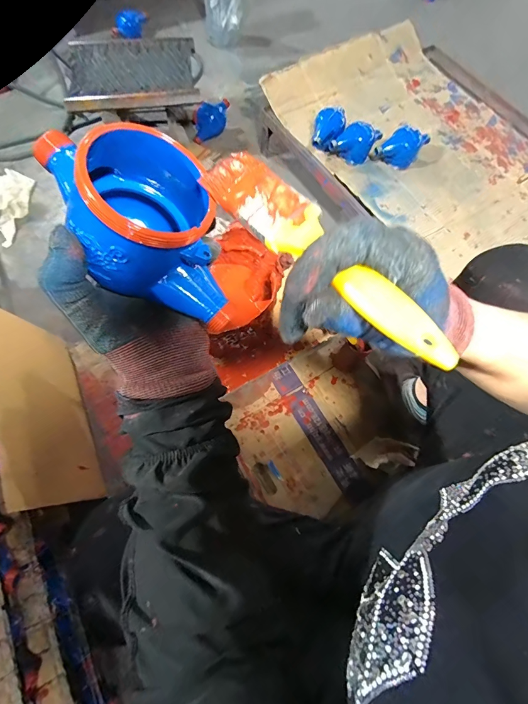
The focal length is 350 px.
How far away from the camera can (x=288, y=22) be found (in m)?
1.511

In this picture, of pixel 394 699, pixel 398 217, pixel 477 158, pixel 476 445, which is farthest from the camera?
pixel 477 158

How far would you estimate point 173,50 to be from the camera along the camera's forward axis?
955 millimetres

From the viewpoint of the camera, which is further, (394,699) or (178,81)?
(178,81)

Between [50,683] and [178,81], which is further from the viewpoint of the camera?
[178,81]

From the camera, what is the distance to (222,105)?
114.3 centimetres

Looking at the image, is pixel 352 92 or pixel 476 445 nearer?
pixel 476 445

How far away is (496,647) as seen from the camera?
150 millimetres

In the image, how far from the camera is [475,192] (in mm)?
979

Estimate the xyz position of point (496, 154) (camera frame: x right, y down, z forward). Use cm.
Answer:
(69.0, -58.5, 103.8)

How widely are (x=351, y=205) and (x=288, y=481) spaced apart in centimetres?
71.1

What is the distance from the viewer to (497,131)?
1073 mm

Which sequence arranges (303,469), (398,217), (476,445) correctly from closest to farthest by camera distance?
(476,445)
(303,469)
(398,217)

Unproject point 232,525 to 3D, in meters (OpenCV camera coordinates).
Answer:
(-0.023, 0.128, 0.258)

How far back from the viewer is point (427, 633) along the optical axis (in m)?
0.169

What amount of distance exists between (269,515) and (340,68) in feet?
4.299

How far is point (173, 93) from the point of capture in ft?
2.959

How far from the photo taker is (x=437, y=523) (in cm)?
23.3

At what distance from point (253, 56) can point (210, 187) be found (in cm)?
156.4

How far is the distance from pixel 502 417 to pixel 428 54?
4.586ft

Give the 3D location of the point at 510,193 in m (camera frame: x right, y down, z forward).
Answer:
(0.696, -0.449, 0.988)

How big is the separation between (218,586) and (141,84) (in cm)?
114.9

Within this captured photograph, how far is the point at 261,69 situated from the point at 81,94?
2.537 ft
